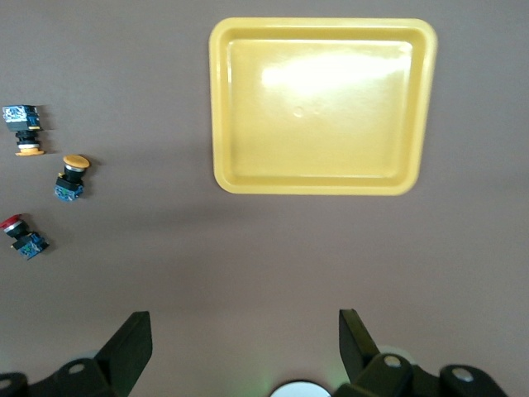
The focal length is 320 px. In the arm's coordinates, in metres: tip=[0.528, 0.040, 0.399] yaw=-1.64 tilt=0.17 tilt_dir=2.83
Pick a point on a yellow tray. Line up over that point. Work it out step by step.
Yellow tray: pixel (320, 99)
Spot straight below the gripper: (266, 169)
Gap right in the image ≈ 0.087 m
Gap up in the image ≈ 0.114 m
Image right, in the arm's axes = (cos(yaw), sin(yaw)) = (cos(-1.64), sin(-1.64)) = (-0.069, -0.998)
Image up, in the arm's axes = (-sin(yaw), cos(yaw)) = (0.998, -0.069)
Move = gap right × image right + gap up × image up = 0.087 × (-0.069, -0.998) + 0.114 × (0.998, -0.069) = (0.108, -0.095) m
New position = tip + move = (0.528, 0.040) + (0.108, -0.095) = (0.636, -0.055) m
Length of the move = √(0.108² + (-0.095)²) = 0.144 m
Already lined up (within 0.02 m)? 0.144 ≥ 0.02, so no
